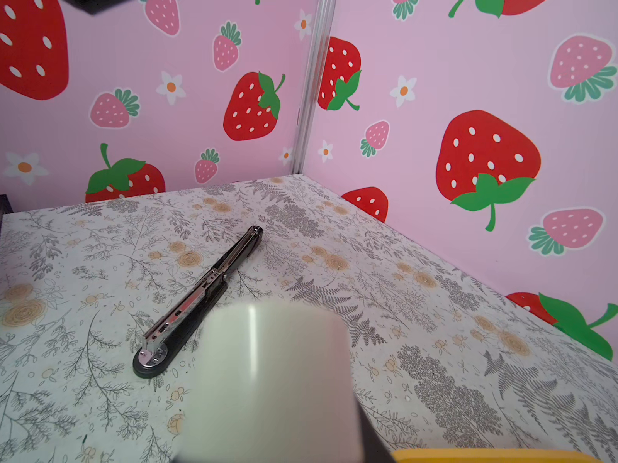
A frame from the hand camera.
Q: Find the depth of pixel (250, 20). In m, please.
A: 0.595 metres, roughly.
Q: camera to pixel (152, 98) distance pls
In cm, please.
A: Pixel (152, 98) sits about 52.9 centimetres away.
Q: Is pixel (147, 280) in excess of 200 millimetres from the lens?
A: yes
